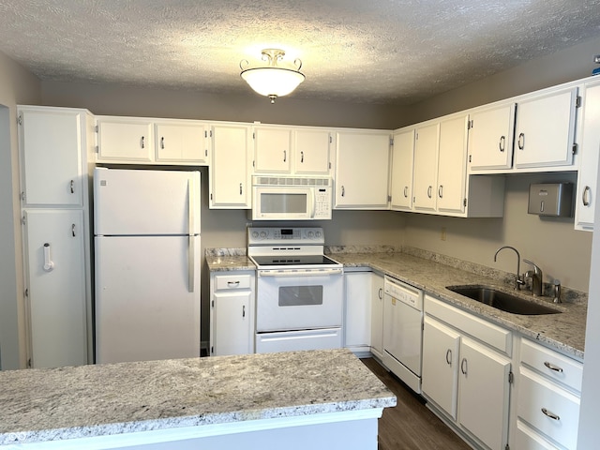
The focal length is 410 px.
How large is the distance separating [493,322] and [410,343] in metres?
0.97

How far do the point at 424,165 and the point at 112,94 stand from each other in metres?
2.82

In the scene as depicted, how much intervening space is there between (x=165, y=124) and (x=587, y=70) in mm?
3061

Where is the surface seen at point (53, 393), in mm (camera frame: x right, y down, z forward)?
(-693, 474, 1164)

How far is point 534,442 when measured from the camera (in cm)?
202

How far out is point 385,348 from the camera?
3576 mm

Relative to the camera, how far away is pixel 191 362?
140 centimetres

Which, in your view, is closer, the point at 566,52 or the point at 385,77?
the point at 566,52

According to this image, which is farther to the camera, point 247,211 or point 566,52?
point 247,211

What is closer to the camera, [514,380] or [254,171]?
[514,380]

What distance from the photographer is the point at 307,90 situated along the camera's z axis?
3.76 m

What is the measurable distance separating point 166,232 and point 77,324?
1.02 metres

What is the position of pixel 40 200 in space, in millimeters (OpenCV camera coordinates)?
(-1957, -188, 3123)

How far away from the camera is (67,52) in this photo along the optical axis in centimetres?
279

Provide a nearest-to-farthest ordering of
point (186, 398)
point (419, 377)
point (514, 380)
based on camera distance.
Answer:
point (186, 398) < point (514, 380) < point (419, 377)

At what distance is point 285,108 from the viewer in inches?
161

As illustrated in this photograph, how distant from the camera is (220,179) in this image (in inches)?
145

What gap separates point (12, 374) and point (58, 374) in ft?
0.48

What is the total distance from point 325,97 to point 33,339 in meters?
3.23

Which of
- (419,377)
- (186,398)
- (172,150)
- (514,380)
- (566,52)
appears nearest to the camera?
(186,398)

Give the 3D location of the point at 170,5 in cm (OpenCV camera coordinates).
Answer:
(-64, -108, 204)

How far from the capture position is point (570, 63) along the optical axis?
8.34 ft

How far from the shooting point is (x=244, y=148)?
3709 millimetres
